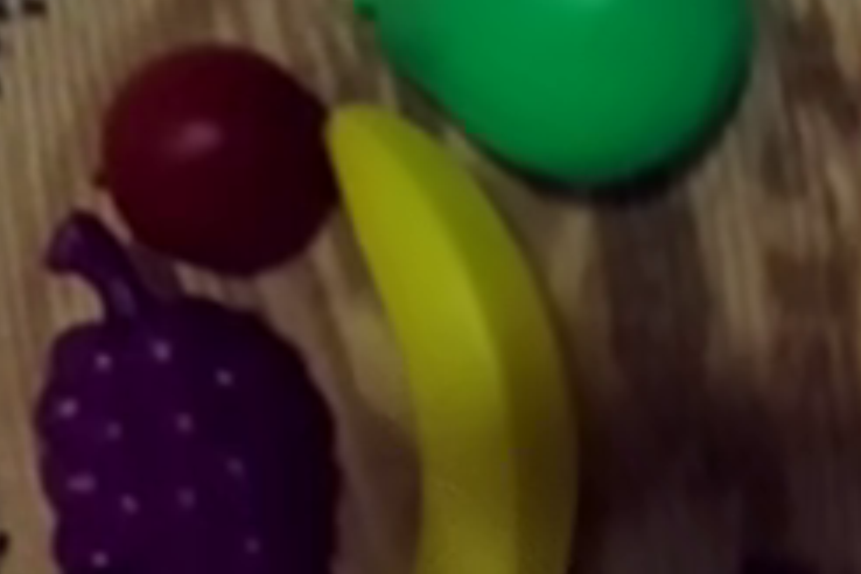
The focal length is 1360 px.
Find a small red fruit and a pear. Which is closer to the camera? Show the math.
Small red fruit: pixel (218, 159), depth ≈ 29.2 cm
Pear: pixel (565, 12), depth ≈ 24.9 cm
Compare the depths: 24.9 < 29.2
Closer: pear
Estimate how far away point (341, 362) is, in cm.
33.2
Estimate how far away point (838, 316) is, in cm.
29.5
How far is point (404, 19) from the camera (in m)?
0.28
